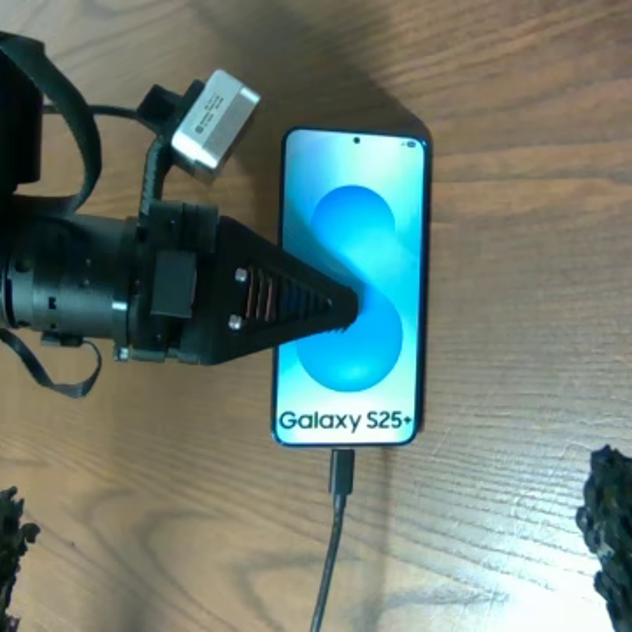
Query: Looking down the gripper's axis, how far ahead of the tips is the phone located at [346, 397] (inches)? Roughly is fine. Format: JSON
Result: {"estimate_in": 7}
Query: Do you need to move left to be aligned with the phone? Format: JSON
Result: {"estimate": false}
